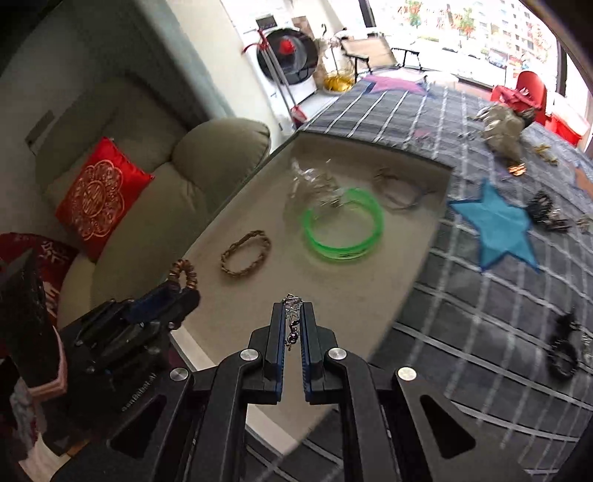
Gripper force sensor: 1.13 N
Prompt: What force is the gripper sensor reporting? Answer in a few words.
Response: 1.13 N

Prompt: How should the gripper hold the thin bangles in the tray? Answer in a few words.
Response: Gently, by the rim

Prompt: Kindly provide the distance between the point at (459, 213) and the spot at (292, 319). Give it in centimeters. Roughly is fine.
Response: 20 centimetres

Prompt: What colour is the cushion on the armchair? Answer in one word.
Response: Red

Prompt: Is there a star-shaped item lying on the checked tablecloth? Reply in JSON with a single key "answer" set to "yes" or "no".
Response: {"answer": "yes"}

